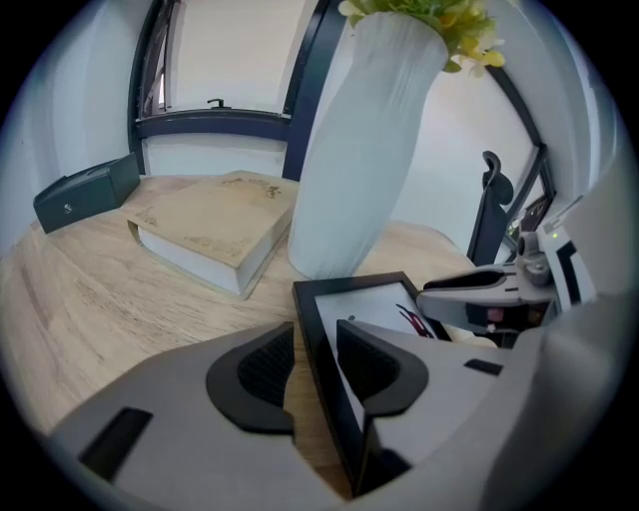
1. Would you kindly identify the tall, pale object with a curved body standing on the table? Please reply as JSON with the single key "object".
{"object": "vase"}
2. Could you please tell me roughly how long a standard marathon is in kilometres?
A standard marathon is about 42.2 kilometres long.
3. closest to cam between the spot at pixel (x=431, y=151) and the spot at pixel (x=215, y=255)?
the spot at pixel (x=215, y=255)
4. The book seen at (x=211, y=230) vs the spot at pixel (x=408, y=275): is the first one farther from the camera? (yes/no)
no
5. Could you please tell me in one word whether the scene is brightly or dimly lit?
Brightly
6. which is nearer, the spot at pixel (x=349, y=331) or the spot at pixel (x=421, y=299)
the spot at pixel (x=349, y=331)
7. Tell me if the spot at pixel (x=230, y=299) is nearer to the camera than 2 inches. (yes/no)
no
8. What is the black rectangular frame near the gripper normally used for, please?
Displaying a picture
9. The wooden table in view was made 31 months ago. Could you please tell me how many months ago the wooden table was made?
The wooden table was made 31 months ago.
